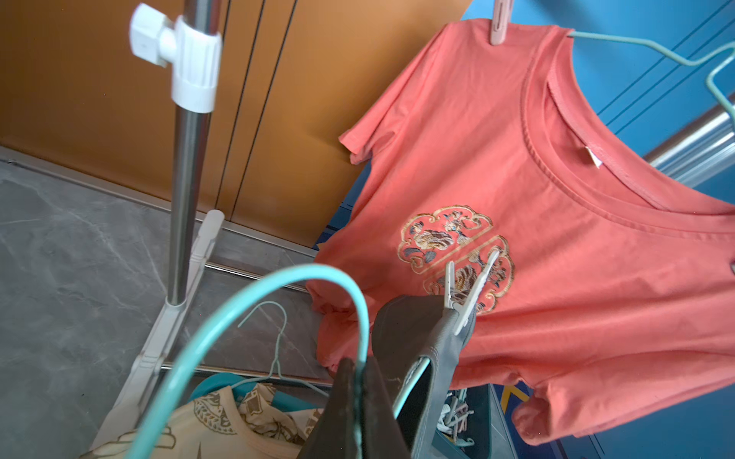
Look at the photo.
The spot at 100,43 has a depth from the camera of 35.1 cm.
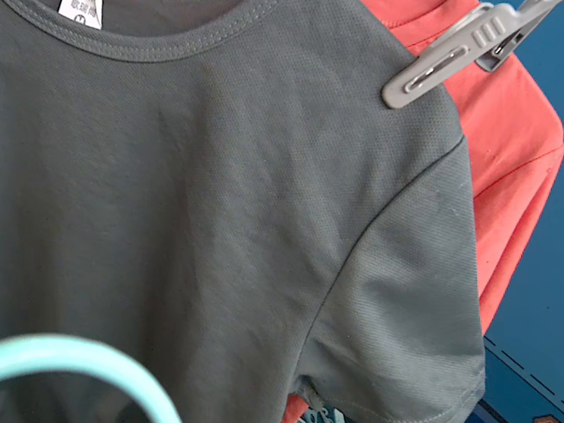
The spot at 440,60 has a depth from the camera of 25.8 cm.
